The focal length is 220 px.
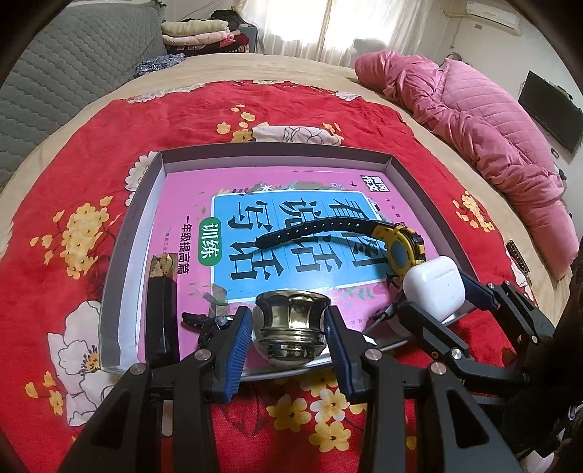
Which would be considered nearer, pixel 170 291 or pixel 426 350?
pixel 426 350

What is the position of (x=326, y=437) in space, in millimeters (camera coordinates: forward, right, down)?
(113, 25, 124)

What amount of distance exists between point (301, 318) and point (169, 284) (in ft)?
0.290

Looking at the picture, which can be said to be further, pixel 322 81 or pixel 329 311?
pixel 322 81

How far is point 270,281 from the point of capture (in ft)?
0.537

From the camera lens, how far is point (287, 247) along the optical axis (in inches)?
7.24

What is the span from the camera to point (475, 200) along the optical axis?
32.4cm

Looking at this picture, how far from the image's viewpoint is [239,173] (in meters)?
0.234

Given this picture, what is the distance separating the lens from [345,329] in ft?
0.311

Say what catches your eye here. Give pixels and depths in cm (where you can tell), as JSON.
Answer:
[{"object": "small black clip", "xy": [199, 320], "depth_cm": 12.7}, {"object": "grey shallow box", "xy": [277, 150], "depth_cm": 24.0}, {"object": "pink quilt", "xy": [474, 120]}]

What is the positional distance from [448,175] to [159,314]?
51.9 cm

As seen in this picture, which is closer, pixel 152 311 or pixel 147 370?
pixel 147 370

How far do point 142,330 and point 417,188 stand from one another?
0.313m

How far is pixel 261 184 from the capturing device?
0.228 m

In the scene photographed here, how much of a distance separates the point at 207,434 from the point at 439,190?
42.3cm

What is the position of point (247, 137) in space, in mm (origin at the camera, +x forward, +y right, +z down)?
(277, -58, -162)

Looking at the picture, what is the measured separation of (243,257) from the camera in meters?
0.173

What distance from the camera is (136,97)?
0.381m
